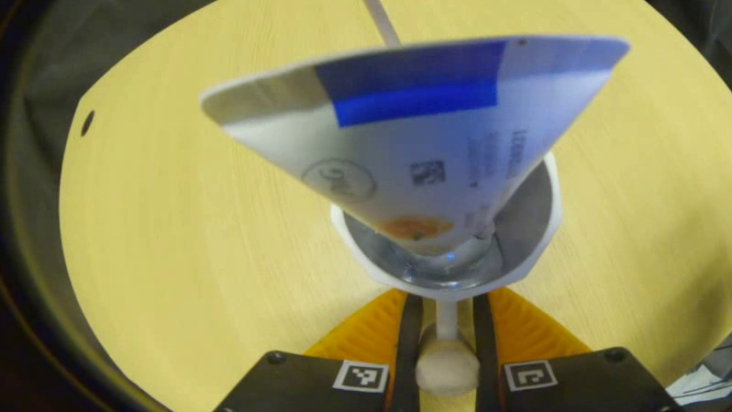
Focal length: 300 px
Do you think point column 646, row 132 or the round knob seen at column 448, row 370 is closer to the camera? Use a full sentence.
In the depth comparison of point column 646, row 132 and the round knob seen at column 448, row 370, the closer one is the round knob seen at column 448, row 370.

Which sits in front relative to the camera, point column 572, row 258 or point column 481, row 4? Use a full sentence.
In this photo, of point column 572, row 258 and point column 481, row 4, the one closer to the camera is point column 572, row 258.

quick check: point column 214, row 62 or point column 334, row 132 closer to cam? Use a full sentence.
Comparing how far point column 214, row 62 and point column 334, row 132 are from the camera, the nearer is point column 334, row 132.

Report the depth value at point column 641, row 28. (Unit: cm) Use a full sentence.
In this image, the depth of point column 641, row 28 is roughly 20.4 centimeters.

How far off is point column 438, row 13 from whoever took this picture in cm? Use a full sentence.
The range from the camera to point column 438, row 13 is 26.3 centimeters.

